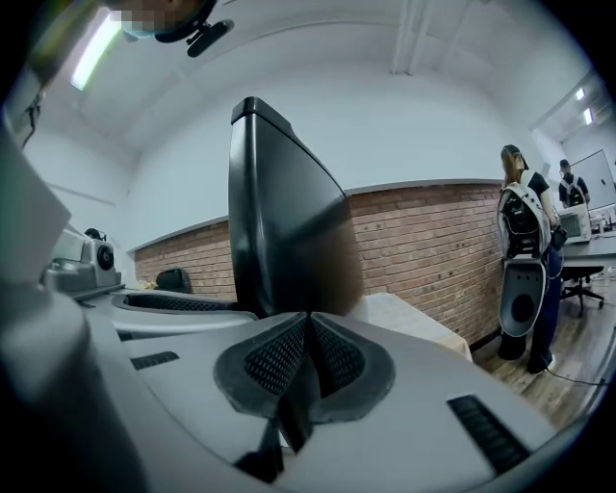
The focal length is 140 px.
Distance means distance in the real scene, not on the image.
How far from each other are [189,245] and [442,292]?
2.10 m

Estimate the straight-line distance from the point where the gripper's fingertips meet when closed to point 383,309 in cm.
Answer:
71.0

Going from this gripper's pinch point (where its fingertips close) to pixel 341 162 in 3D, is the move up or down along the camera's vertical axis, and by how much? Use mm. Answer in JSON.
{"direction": "up", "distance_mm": 567}

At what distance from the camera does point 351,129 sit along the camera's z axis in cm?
85.5

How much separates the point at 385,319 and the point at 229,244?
1.13 m

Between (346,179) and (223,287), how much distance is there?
3.907 ft

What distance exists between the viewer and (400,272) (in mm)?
846

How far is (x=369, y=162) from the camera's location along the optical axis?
824 mm

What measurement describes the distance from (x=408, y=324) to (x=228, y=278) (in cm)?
116.6

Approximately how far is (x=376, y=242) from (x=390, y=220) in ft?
0.58

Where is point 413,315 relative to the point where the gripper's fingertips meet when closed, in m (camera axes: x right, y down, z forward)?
(0.445, 0.254, 0.399)

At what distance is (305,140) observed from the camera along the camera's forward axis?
89.8cm

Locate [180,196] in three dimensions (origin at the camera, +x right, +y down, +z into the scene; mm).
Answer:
(-1200, -426, 1054)

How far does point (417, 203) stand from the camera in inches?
33.78

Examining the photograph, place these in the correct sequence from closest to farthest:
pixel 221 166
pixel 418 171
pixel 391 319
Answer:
pixel 391 319
pixel 418 171
pixel 221 166

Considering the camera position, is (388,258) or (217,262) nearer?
(388,258)

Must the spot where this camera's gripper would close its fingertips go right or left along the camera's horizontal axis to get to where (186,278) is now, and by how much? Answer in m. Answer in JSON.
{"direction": "left", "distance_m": 1.090}

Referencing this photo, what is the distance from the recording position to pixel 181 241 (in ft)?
3.80

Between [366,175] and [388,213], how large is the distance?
28.5 centimetres

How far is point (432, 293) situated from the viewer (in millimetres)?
791

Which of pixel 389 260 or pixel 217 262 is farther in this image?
pixel 217 262

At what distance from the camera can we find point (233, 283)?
1.02 meters

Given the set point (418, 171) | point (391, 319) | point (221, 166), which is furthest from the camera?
point (221, 166)

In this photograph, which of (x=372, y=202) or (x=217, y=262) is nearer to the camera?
(x=372, y=202)

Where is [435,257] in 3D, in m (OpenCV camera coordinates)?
(0.851, 0.100, 0.810)

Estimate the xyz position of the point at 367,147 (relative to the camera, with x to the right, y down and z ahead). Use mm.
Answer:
(378, -631, 832)

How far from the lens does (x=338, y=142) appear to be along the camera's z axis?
86.3 centimetres
